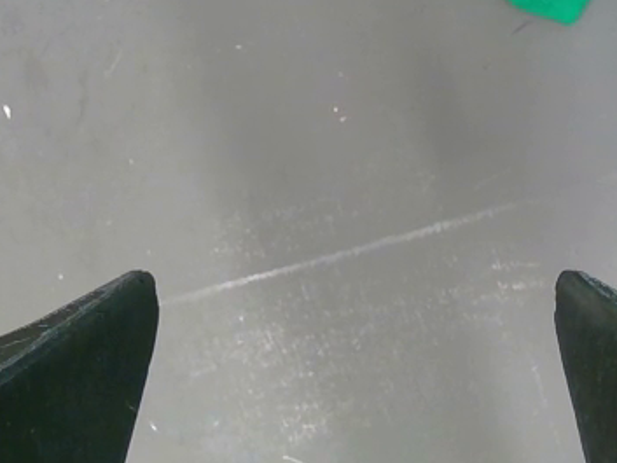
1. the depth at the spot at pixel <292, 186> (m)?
0.309 m
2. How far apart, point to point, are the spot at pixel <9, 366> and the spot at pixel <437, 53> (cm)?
21.7 cm
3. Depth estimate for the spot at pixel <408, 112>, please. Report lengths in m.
0.282 m
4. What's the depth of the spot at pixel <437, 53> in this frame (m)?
0.272 m
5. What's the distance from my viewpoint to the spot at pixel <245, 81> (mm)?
308 mm
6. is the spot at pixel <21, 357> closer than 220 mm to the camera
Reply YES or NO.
YES
